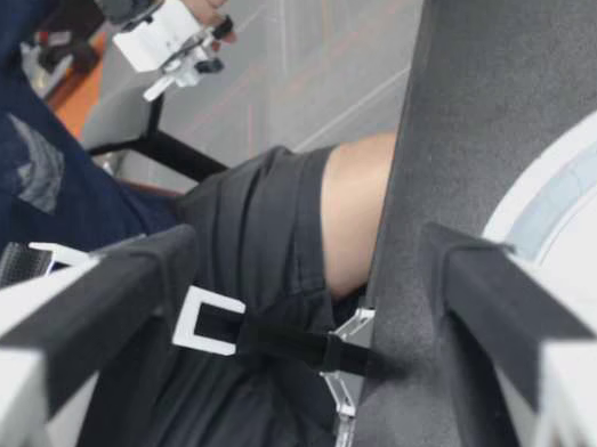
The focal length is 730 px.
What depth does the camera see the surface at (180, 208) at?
Roughly 93.2 centimetres.

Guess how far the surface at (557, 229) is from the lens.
I'd say 41.2 centimetres.

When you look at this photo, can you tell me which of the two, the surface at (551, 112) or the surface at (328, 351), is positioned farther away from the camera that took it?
It's the surface at (328, 351).

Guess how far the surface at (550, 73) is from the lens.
About 45.7 centimetres from the camera.

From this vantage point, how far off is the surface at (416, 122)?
Around 54.5 centimetres.

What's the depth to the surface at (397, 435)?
Approximately 45.4 centimetres.

